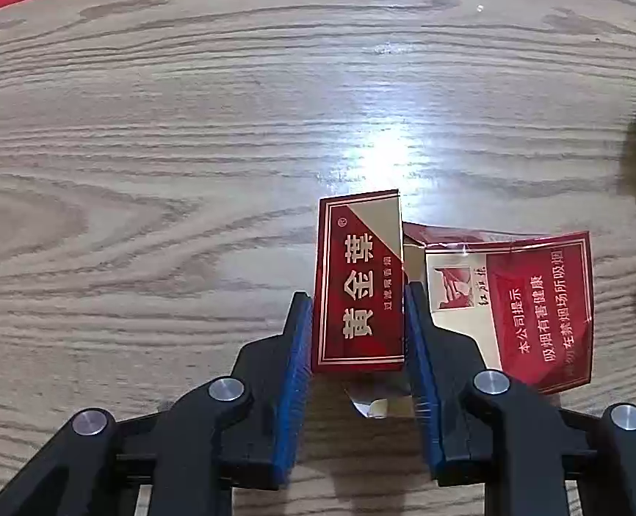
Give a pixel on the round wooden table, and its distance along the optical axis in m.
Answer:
[94, 191], 0.189 m

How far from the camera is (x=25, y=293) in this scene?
0.169 meters

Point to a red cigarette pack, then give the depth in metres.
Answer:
[355,250], 0.132 metres

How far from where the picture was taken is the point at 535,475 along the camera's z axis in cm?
5.8

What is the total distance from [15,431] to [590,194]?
10.90 inches

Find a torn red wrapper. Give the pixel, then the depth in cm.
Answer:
[527,309], 13.2 cm

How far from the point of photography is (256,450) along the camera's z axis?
2.89 inches

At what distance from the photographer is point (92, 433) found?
7.0 cm

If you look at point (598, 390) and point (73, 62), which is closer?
point (598, 390)

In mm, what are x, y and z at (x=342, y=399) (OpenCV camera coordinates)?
(8, 51, 155)

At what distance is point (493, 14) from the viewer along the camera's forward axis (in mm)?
238

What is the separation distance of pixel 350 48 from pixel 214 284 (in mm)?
144

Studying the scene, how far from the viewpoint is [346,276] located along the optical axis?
13.0 centimetres

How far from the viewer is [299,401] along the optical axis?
93mm

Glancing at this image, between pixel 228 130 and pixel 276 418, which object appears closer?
pixel 276 418

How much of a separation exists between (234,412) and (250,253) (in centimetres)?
10.3

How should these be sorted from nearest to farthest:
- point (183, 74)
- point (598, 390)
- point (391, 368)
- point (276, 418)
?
point (276, 418) < point (391, 368) < point (598, 390) < point (183, 74)

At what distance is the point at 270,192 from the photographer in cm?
18.8

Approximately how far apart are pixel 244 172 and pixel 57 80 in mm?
140

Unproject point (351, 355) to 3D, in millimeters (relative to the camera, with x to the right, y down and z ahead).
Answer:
(9, 27, 120)
